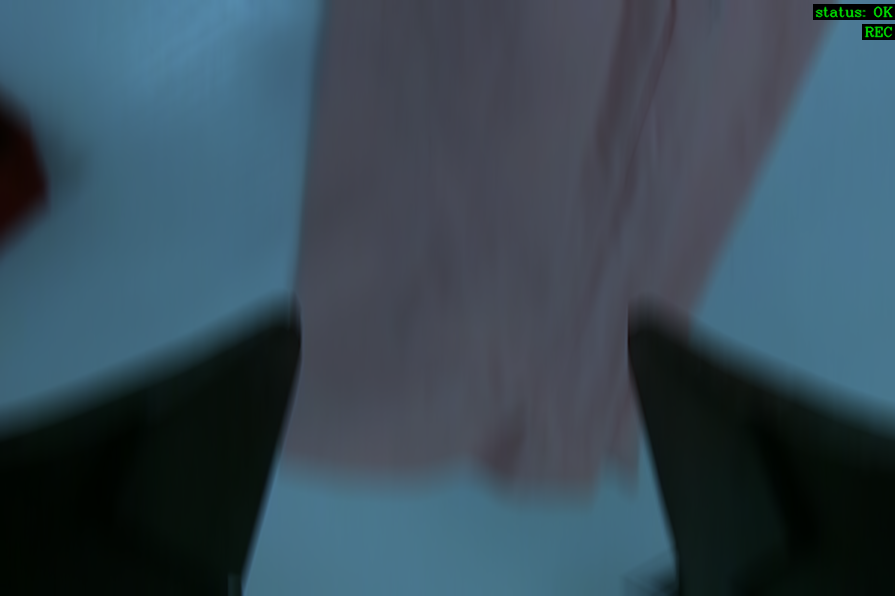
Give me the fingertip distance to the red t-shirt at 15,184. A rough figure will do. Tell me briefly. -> Around 6 in, I'd say.
